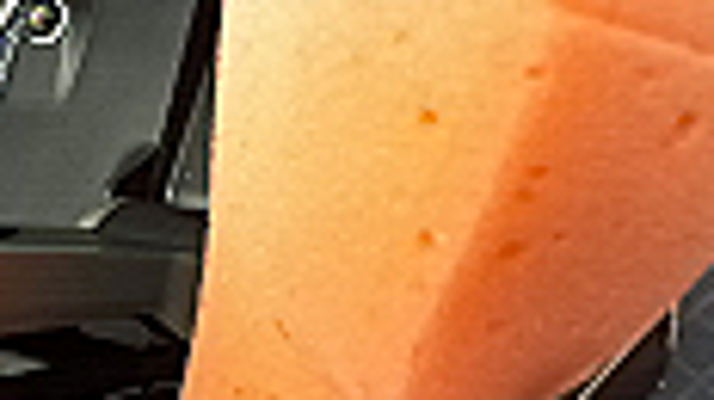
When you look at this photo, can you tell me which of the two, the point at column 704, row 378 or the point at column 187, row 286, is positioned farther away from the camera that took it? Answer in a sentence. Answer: Measured from the camera, the farther of the point at column 704, row 378 and the point at column 187, row 286 is the point at column 704, row 378.
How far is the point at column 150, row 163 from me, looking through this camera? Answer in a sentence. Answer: The point at column 150, row 163 sits 49.3 cm from the camera.
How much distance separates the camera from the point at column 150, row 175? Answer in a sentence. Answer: The point at column 150, row 175 has a depth from the camera of 49.1 cm.
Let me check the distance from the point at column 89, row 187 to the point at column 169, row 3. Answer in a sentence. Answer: distance from the point at column 89, row 187 to the point at column 169, row 3 is roughly 20.3 cm
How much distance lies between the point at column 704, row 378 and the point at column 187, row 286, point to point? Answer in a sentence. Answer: The vector from the point at column 704, row 378 to the point at column 187, row 286 has a length of 59.9 cm.
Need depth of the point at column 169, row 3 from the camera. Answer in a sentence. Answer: In this image, the depth of the point at column 169, row 3 is roughly 52.9 cm.
